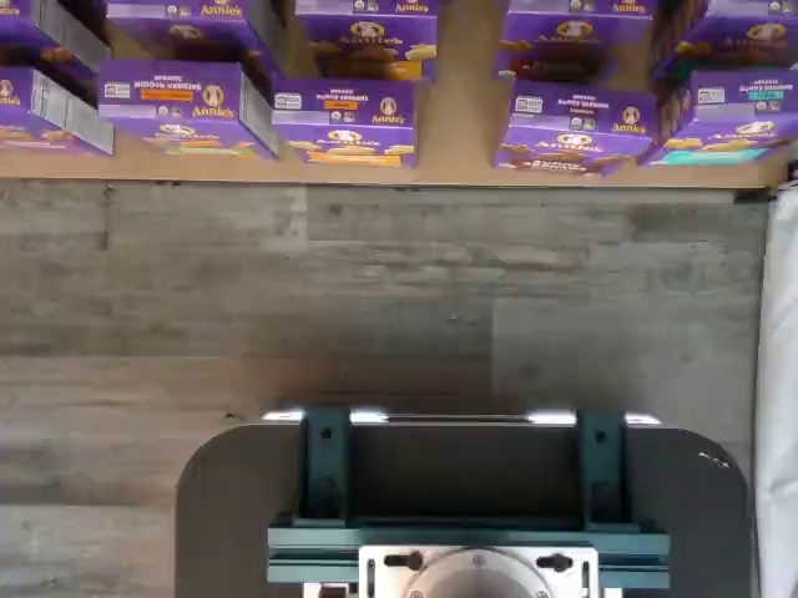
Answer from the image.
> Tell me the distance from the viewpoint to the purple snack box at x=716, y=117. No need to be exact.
72 centimetres
